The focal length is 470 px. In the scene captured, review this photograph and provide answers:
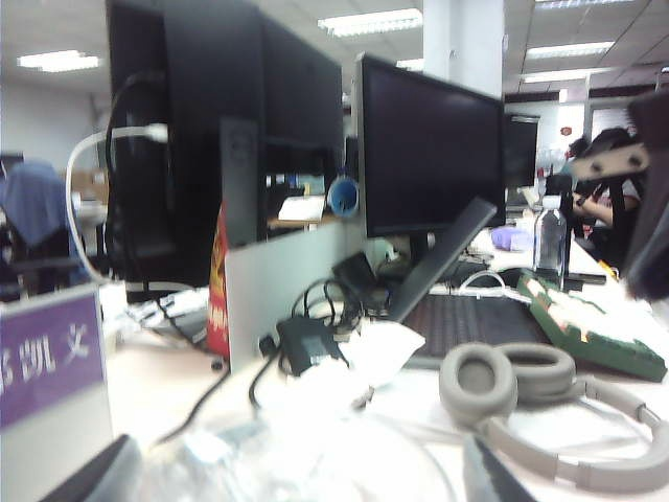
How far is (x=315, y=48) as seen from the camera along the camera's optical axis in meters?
1.175

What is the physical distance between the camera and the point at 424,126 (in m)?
1.092

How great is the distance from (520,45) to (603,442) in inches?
240.28

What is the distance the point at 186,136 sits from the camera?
2.496 feet

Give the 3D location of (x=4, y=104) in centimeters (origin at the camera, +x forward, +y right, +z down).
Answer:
(532.4, -380.5, -166.4)

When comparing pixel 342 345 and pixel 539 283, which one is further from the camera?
pixel 539 283

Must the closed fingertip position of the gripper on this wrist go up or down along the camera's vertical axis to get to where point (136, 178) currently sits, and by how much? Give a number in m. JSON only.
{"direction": "up", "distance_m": 0.150}

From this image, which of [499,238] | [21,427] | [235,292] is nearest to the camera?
[21,427]

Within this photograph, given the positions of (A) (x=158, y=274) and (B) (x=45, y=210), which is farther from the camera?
(B) (x=45, y=210)

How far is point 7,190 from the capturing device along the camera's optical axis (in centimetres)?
265.7

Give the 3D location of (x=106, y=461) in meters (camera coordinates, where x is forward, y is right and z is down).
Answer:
(0.085, -0.042, 0.037)

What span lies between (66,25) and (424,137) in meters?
5.249

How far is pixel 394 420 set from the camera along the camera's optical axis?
489mm

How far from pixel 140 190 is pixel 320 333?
34.9 cm

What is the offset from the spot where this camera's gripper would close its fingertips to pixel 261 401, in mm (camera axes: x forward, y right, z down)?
(464, -87, 137)

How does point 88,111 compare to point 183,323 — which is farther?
point 88,111

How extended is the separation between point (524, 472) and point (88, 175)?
198.51 inches

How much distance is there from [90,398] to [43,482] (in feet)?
0.227

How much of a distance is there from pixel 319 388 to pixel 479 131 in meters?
0.949

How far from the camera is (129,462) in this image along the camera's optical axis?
0.299ft

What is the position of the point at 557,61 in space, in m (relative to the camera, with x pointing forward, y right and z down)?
(6.109, 2.743, -2.447)

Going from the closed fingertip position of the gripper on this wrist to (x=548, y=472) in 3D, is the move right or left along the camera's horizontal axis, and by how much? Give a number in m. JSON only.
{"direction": "right", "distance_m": 0.182}

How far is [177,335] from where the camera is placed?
76.1 centimetres

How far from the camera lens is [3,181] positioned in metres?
2.689

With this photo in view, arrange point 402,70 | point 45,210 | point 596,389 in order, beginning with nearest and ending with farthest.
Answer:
point 596,389, point 402,70, point 45,210

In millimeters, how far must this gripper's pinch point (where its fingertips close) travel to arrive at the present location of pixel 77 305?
362

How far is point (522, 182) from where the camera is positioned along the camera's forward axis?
243.7cm
